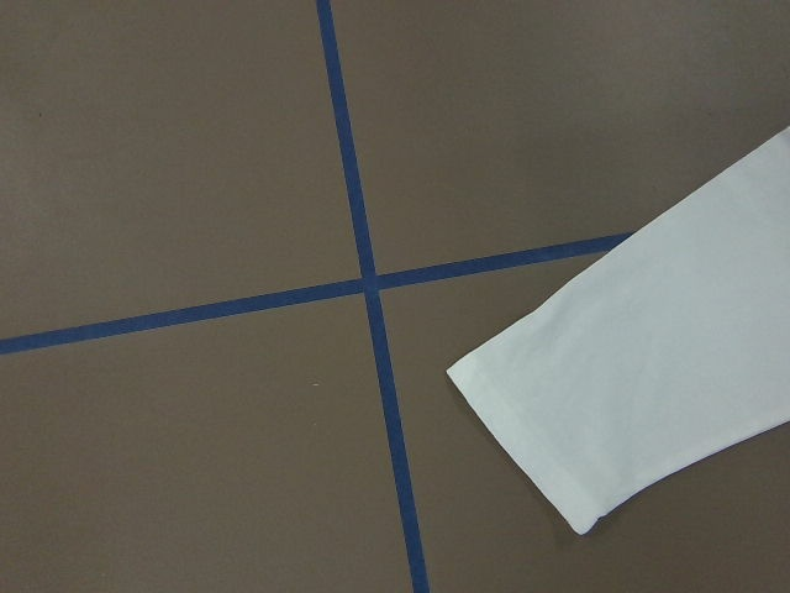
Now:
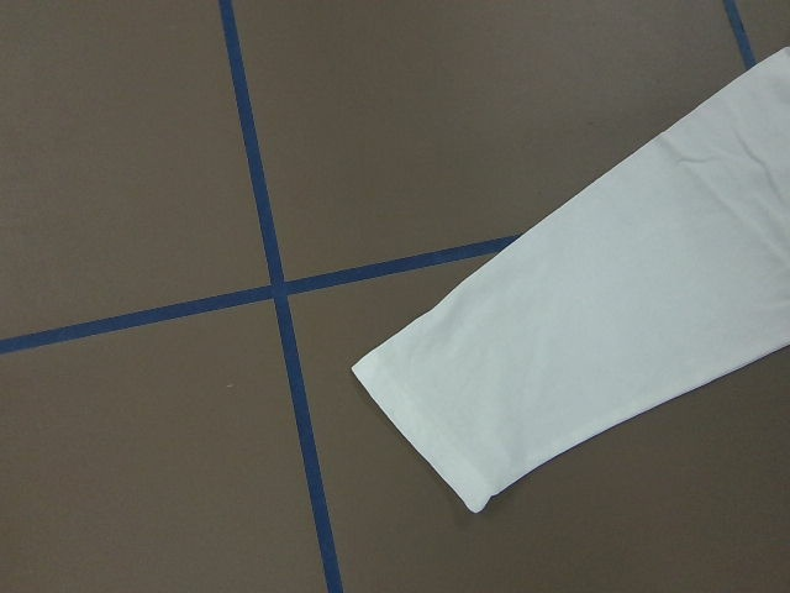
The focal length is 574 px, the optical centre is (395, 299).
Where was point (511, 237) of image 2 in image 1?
[622, 235]
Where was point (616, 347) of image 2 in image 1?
[736, 360]
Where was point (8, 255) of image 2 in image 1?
[86, 236]
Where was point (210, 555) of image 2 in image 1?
[292, 565]
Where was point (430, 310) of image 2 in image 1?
[532, 311]
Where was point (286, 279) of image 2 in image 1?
[378, 273]
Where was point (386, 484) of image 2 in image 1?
[482, 498]
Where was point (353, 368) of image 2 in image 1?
[449, 371]
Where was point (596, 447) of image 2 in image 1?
[712, 468]
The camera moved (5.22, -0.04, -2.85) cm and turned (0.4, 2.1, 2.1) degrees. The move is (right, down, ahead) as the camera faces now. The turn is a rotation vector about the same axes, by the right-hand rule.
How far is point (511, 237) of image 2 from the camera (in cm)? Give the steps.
Match in image 1: (622, 235)
Lens distortion: small
With the camera's turn undone = (622, 235) rotated by (-0.4, -2.1, -2.1) degrees = (595, 232)
Disparity in x = 595 − 511 = 84 px
Pixels from centre = 595 − 395 = 200 px
Depth = (focal length × move right − pixels from centre × move ahead) ÷ disparity = (574 × 5.22 − 200 × (-2.85)) ÷ 84 = (2996.28 − (-570)) ÷ 84 = 3566.28 ÷ 84 = 42.5 cm
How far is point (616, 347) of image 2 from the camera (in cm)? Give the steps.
Match in image 1: (736, 360)
Lens distortion: small
With the camera's turn undone = (736, 360) rotated by (-0.4, -2.1, -2.1) degrees = (710, 351)
Disparity in x = 710 − 616 = 94 px
Pixels from centre = 710 − 395 = 315 px
Depth = (focal length × move right − pixels from centre × move ahead) ÷ disparity = (574 × 5.22 − 315 × (-2.85)) ÷ 94 = (2996.28 − (-897.75)) ÷ 94 = 3894.03 ÷ 94 = 41.4 cm
